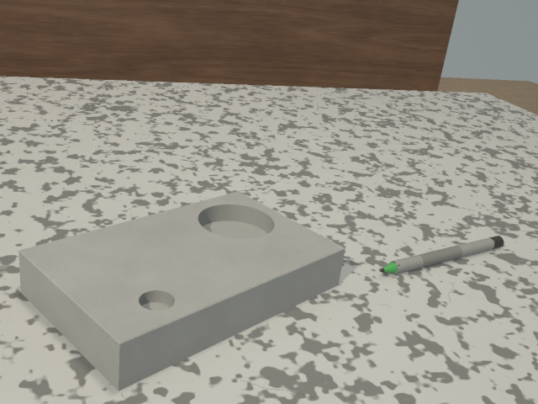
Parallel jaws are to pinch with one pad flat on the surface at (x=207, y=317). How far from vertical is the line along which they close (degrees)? 90
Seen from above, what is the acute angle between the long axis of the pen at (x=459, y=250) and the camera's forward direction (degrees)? 55
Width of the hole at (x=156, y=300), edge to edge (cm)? 1.4
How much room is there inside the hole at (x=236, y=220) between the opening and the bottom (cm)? 1.0
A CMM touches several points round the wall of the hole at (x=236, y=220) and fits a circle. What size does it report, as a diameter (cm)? 4.0
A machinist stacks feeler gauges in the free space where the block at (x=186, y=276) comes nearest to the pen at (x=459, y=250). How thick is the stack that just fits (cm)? 2.6
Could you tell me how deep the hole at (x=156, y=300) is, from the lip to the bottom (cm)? 0.6
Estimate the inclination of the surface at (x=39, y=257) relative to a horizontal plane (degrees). 0
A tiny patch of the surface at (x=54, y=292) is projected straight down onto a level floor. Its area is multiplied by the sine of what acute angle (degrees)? 0
